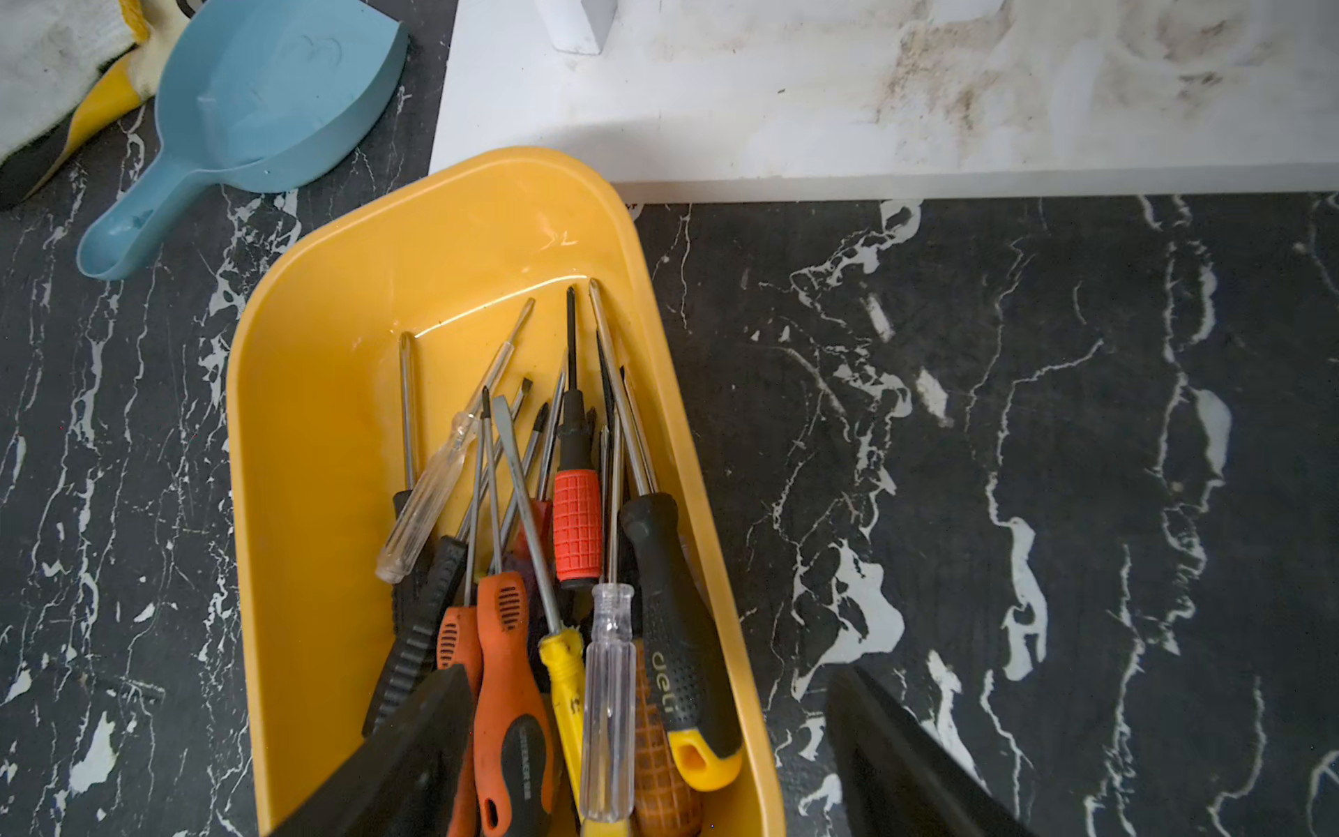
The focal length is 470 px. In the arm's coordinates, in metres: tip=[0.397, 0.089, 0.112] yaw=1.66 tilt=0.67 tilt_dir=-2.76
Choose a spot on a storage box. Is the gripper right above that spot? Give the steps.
Storage box: pixel (326, 435)
Spot straight below the gripper: (693, 626)
Error right in the image ~ -0.164 m
Error up in the image ~ 0.063 m
Image right, in the arm's axes = (cos(yaw), sin(yaw)) = (cos(1.66), sin(1.66)) = (-0.089, 0.996)
Image up, in the arm's axes = (-sin(yaw), cos(yaw)) = (-0.996, -0.089)
Move = error right * image right + error up * image up = -0.164 * (-0.089, 0.996) + 0.063 * (-0.996, -0.089) = (-0.048, -0.169) m
New position = tip + move = (0.397, 0.089) + (-0.048, -0.169) = (0.349, -0.080) m
Distance to move = sqrt((-0.048)**2 + (-0.169)**2) = 0.176 m
Lined up (within 0.02 m)? 0.176 >= 0.02, so no
